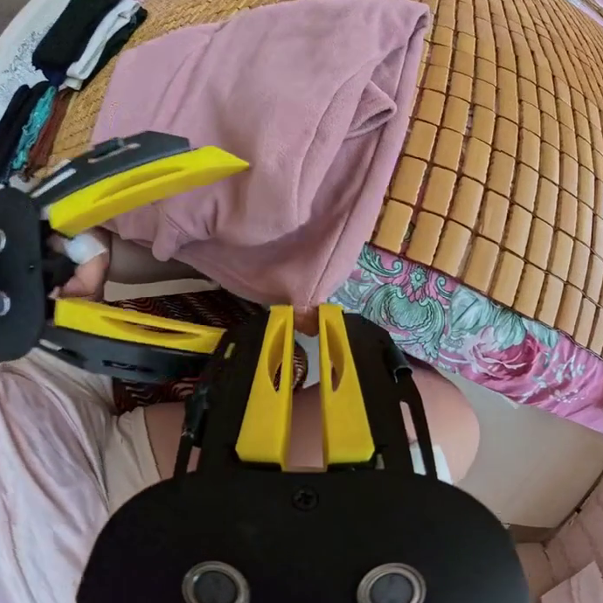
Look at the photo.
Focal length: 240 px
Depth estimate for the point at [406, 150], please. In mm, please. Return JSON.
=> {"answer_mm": 182}
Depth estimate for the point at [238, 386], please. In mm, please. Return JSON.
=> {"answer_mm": 75}
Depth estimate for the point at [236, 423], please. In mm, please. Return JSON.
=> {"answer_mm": 65}
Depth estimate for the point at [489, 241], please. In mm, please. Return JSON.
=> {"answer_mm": 168}
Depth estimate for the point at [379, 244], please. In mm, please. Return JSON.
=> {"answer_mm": 196}
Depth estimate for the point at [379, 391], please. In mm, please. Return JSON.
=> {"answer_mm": 73}
